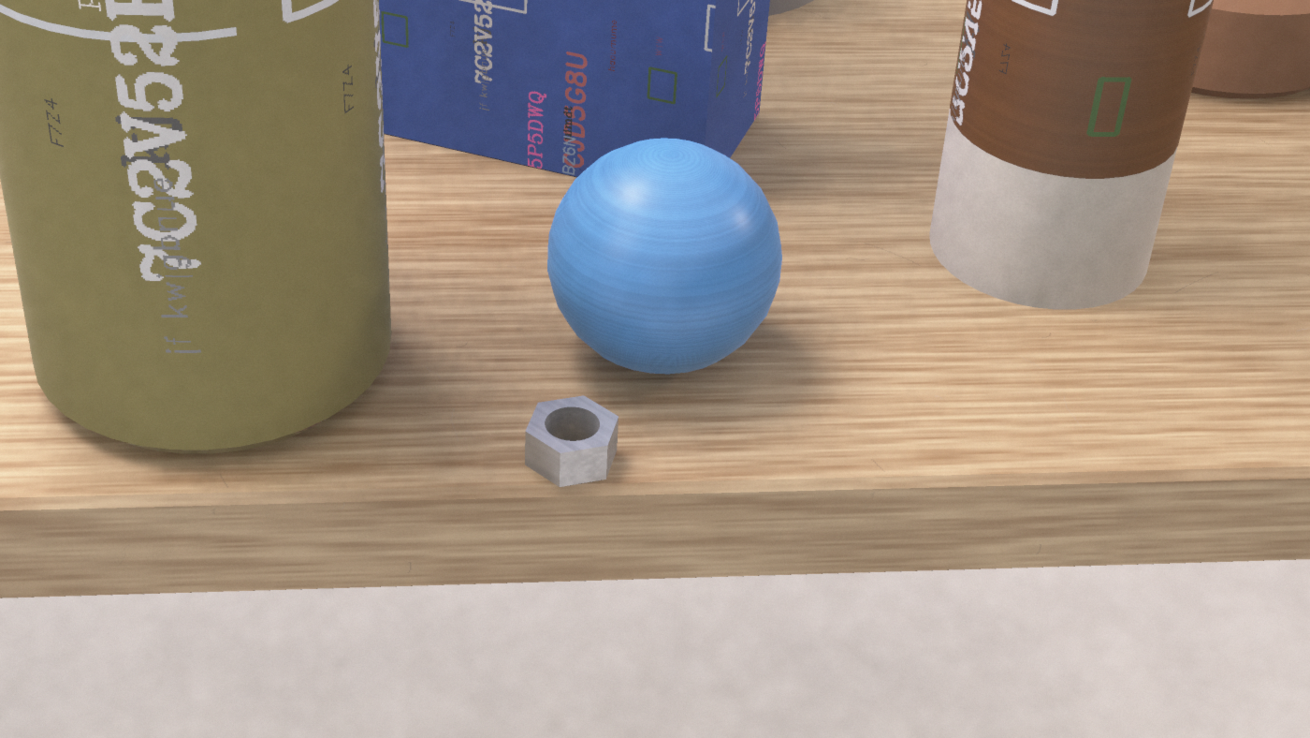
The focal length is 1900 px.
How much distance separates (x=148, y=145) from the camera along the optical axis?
38.0 cm

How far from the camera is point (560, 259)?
1.462 ft

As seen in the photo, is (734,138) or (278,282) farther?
(734,138)

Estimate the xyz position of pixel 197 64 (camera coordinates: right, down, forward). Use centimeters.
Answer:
(-8.9, -6.0, 37.1)

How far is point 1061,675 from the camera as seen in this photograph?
5.371ft

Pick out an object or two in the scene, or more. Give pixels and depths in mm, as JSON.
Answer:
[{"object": "ball", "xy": [664, 256], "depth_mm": 431}]

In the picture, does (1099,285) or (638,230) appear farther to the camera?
(1099,285)

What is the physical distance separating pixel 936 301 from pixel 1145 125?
70 mm

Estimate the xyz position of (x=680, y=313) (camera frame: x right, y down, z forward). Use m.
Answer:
(0.006, -0.013, 0.435)

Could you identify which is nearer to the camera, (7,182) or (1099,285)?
(7,182)

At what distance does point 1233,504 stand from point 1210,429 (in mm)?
20

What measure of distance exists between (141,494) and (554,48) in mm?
175

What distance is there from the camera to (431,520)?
0.43 m

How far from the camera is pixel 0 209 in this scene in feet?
1.69

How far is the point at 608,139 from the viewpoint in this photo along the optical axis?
53.1 cm

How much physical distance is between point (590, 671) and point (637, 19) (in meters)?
1.16

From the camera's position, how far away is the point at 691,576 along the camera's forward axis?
45.1cm

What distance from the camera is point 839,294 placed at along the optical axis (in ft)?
1.65
